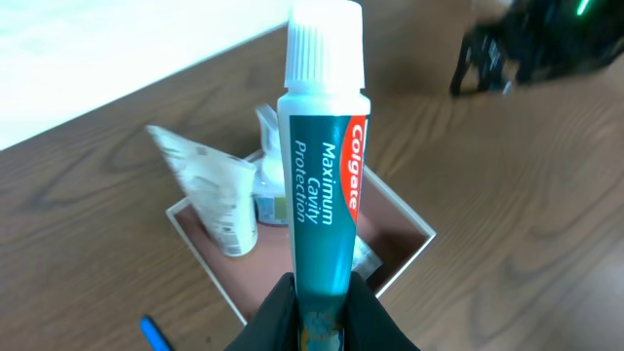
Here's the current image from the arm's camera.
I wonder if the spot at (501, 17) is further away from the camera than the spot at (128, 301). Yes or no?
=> No
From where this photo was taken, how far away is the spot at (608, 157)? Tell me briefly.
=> 19.8 inches.
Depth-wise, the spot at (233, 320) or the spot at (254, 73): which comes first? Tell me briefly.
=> the spot at (233, 320)
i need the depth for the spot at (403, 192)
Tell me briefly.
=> Roughly 17.4 inches from the viewpoint.
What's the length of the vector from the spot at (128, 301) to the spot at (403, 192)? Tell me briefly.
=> Around 14.2 inches.
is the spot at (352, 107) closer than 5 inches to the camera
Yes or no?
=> Yes
